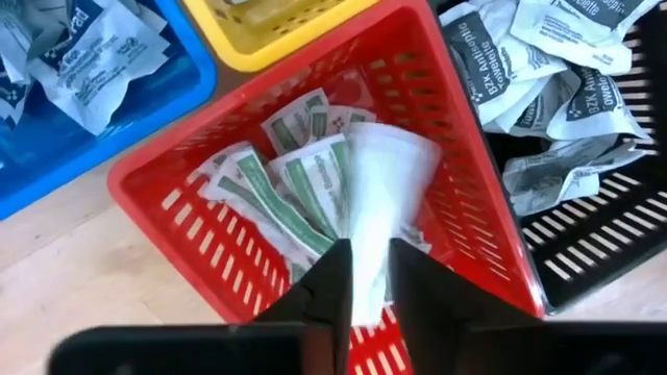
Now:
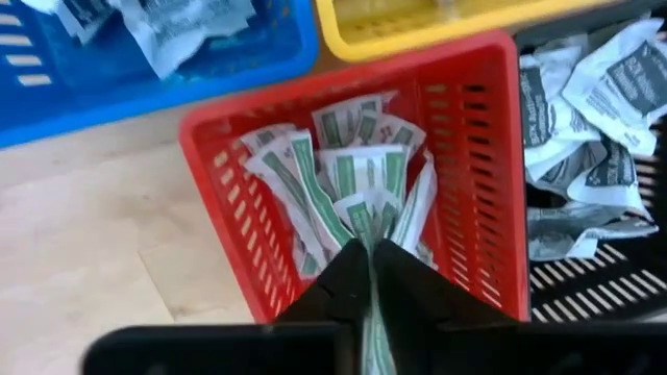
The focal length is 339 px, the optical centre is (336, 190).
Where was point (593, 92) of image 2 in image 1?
[545, 21]
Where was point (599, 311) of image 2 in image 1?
[618, 248]
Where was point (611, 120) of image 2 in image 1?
[574, 45]
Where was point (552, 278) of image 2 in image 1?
[563, 223]
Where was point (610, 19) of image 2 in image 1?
out of view
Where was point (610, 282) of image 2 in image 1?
[626, 214]
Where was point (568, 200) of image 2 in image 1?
[552, 141]
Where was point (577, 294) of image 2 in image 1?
[592, 234]
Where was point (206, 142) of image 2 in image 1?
[145, 188]
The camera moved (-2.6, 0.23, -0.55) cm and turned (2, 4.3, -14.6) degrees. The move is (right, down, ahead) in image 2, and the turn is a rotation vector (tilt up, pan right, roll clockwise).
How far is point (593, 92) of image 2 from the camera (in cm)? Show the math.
Match in image 1: (545, 21)
Lens distortion: small
With the camera's turn undone = (545, 21) rotated by (-2, -4.3, 14.6) degrees = (541, 94)
Shift in x = 541 − 593 = -52 px
Pixels from centre = 541 − 336 = 205 px
Depth = (focal length × move right − pixels from centre × move ahead) / shift = (339 × (-2.6) − 205 × (-0.55)) / (-52) = (-881.4 − (-112.75)) / (-52) = -768.65 / (-52) = 14.8 cm
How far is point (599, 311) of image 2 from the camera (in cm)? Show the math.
Match in image 1: (618, 248)
Lens distortion: small
With the camera's turn undone = (618, 248) rotated by (-2, -4.3, 14.6) degrees = (557, 320)
Shift in x = 557 − 599 = -42 px
Pixels from centre = 557 − 336 = 221 px
Depth = (focal length × move right − pixels from centre × move ahead) / shift = (339 × (-2.6) − 221 × (-0.55)) / (-42) = (-881.4 − (-121.55)) / (-42) = -759.85 / (-42) = 18.1 cm
